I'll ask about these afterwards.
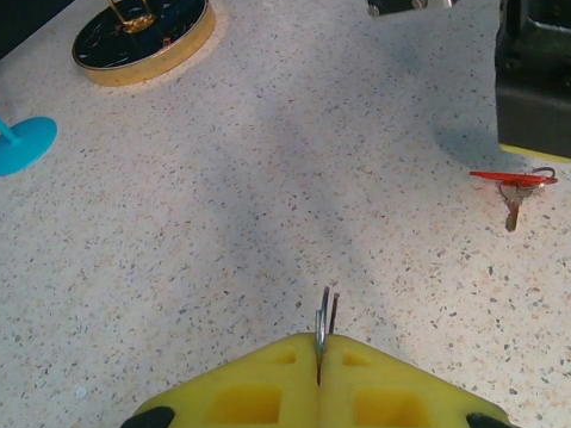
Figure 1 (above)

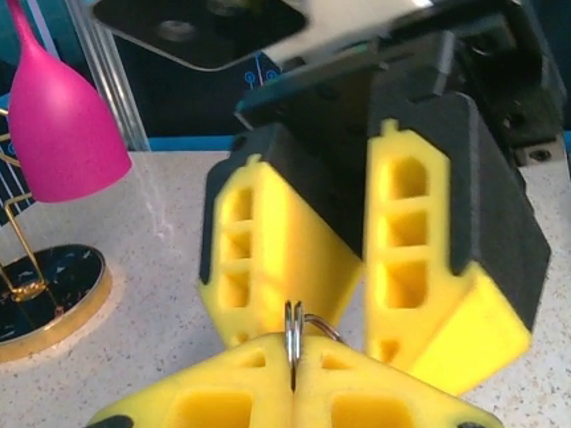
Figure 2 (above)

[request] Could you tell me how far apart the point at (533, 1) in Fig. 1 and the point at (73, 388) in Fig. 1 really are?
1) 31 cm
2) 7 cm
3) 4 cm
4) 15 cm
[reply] 1)
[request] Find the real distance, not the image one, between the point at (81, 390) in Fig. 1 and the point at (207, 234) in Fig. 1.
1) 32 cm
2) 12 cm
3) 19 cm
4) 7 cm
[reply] 2)
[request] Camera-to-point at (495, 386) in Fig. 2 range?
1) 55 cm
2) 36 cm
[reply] 2)
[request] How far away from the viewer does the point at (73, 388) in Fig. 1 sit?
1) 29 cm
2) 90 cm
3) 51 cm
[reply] 1)
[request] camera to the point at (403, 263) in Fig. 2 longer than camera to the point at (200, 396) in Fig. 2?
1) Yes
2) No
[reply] 1)
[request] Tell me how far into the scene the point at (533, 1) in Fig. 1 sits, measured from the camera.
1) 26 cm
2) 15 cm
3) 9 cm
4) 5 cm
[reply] 2)
